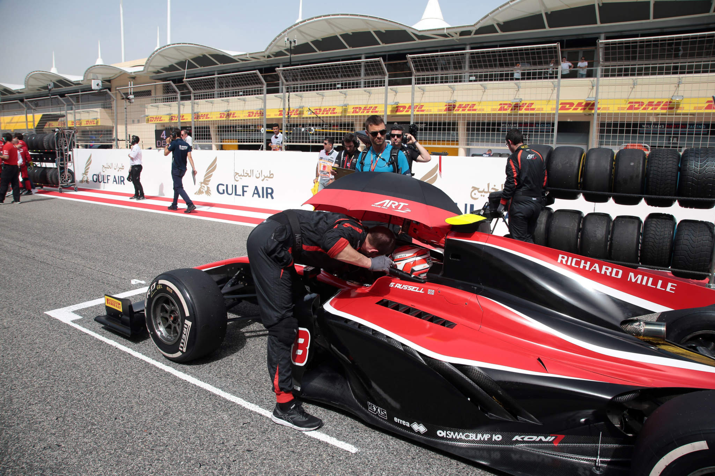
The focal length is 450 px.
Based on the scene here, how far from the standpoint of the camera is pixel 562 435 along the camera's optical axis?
6.36ft

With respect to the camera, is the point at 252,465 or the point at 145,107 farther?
the point at 145,107

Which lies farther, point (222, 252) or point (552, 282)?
point (222, 252)

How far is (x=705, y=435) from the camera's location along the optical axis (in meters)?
1.57

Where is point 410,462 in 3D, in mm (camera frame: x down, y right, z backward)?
(1148, 270, -2281)

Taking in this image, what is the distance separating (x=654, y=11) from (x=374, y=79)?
45.5ft

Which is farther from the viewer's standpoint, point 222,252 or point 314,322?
point 222,252

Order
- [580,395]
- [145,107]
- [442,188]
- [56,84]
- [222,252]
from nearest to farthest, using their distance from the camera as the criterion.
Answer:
1. [580,395]
2. [222,252]
3. [442,188]
4. [145,107]
5. [56,84]

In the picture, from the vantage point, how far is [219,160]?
11617mm

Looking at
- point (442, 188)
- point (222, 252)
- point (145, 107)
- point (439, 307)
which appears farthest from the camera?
point (145, 107)

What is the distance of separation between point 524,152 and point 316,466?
4328mm

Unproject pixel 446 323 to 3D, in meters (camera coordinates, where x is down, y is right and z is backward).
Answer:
(0.47, 0.49, -2.45)

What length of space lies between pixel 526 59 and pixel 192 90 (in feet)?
28.3

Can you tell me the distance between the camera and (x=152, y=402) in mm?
2770

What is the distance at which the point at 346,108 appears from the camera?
11.2 m

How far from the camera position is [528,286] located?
262 centimetres

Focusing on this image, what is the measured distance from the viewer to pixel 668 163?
16.1ft

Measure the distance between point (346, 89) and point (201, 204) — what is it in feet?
15.5

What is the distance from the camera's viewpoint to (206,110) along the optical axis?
12312 millimetres

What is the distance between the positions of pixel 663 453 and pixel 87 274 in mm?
5718

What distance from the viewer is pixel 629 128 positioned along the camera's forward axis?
26.0 ft

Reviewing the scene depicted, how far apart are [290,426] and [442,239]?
1615 millimetres

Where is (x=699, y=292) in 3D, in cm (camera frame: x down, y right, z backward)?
(34, 215, -280)
